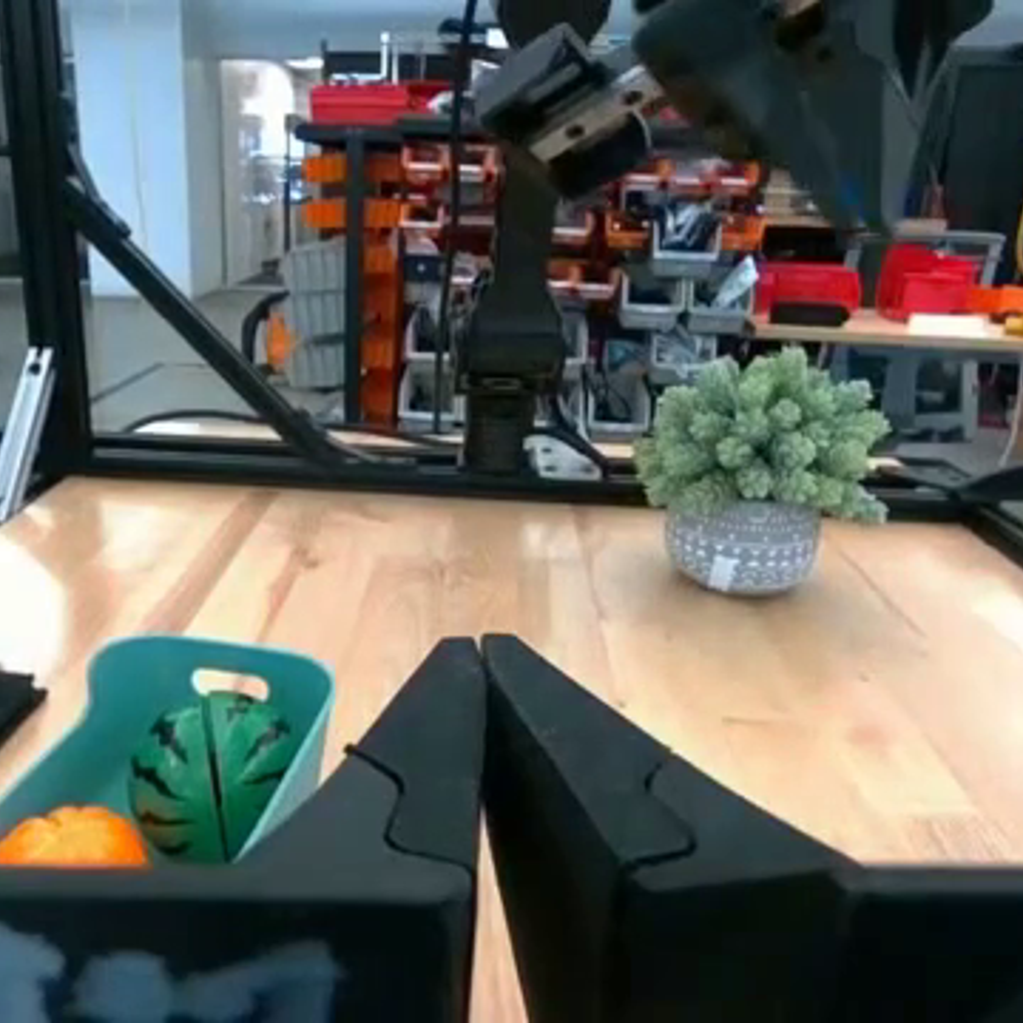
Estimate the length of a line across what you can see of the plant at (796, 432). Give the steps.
Physical span ≈ 12.7 cm
Endpoints: (655, 428), (882, 436)
Span in the image = √((882 − 655)² + (436 − 428)²) = 227 px
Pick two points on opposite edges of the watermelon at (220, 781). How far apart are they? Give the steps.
Physical span ≈ 4.7 cm
Endpoints: (147, 739), (262, 806)
Span in the image = √((262 − 147)² + (806 − 739)²) = 133 px
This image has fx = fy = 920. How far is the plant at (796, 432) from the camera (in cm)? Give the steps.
Depth = focal length × physical span / span in the image = 920 × 12.7 / 227 = 51.5 cm
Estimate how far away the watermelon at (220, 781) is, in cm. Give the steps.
Depth = focal length × physical span / span in the image = 920 × 4.7 / 133 = 32.5 cm
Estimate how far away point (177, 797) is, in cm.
30.9
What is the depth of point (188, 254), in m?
4.863
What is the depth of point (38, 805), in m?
0.333
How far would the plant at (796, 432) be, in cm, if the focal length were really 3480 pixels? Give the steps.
Depth = focal length × physical span / span in the image = 3480 × 12.7 / 227 = 194.7 cm
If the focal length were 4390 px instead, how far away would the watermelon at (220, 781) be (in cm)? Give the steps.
Depth = focal length × physical span / span in the image = 4390 × 4.7 / 133 = 155.1 cm
